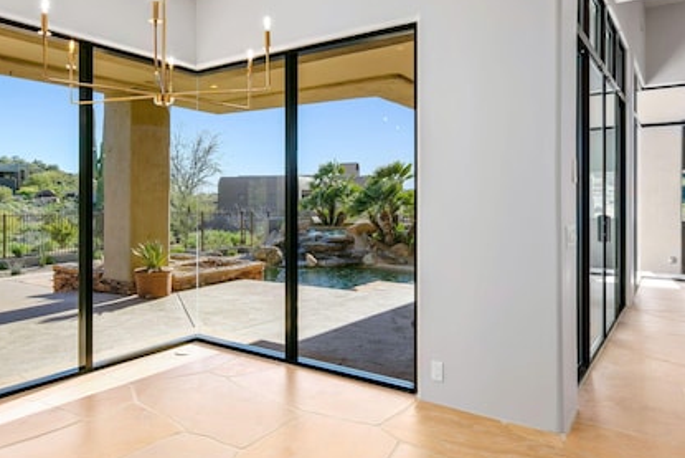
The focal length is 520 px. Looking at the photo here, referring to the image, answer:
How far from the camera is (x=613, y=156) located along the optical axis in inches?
220

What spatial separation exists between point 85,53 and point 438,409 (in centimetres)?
367

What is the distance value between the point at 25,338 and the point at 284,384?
1944 millimetres

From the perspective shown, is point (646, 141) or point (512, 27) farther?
point (646, 141)

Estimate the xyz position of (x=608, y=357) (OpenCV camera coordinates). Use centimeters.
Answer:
(227, 110, 477)

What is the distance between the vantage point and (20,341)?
12.1ft

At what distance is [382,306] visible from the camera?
4.23 meters

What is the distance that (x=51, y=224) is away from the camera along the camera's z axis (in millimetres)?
3801

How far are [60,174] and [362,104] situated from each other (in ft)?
7.86

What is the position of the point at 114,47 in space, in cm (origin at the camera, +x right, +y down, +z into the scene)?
(-185, -148, 402)

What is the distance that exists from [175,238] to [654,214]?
768 cm

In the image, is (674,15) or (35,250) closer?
(35,250)

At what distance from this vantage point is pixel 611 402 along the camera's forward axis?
376cm

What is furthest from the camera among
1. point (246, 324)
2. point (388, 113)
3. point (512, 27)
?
point (246, 324)

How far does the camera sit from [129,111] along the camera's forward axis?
14.5 feet

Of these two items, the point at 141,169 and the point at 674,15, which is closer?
the point at 141,169

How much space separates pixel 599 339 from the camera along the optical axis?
196 inches

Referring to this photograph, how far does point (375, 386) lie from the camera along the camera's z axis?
3.89m

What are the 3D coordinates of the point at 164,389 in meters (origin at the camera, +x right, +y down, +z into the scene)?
(-1.29, 1.15, 3.74)

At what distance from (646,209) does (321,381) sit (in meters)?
7.23

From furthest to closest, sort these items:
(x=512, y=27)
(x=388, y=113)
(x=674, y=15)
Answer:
(x=674, y=15) > (x=388, y=113) > (x=512, y=27)

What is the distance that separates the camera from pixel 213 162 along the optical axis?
4964mm

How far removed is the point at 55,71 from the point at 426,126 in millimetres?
2897
